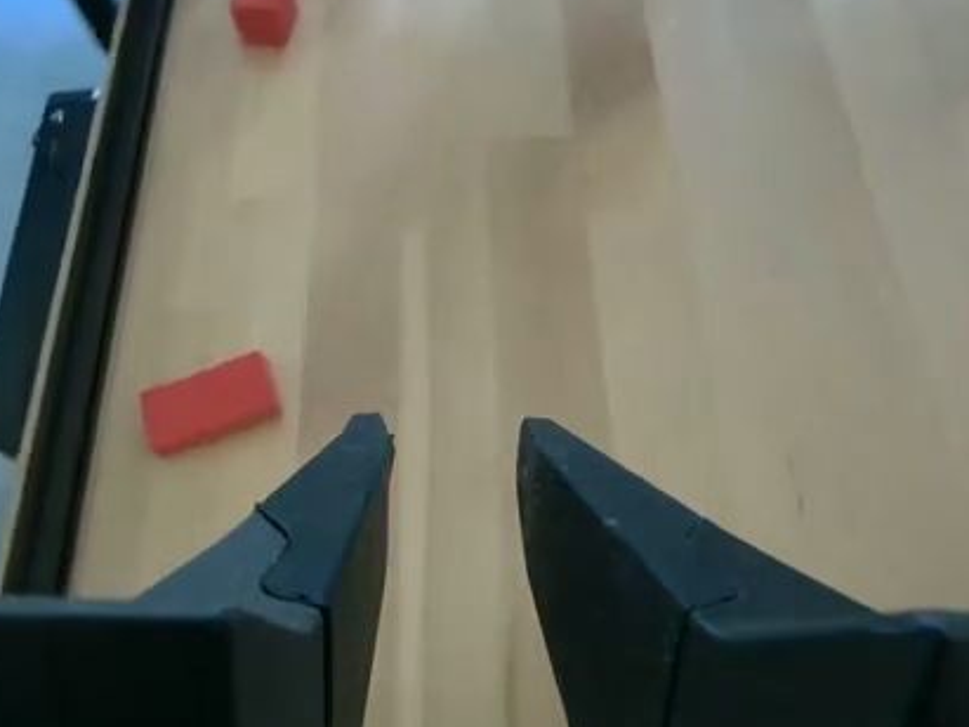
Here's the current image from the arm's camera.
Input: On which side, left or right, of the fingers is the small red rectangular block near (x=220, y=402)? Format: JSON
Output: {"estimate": "left"}
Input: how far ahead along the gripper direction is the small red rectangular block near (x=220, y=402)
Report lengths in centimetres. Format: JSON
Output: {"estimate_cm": 22.2}
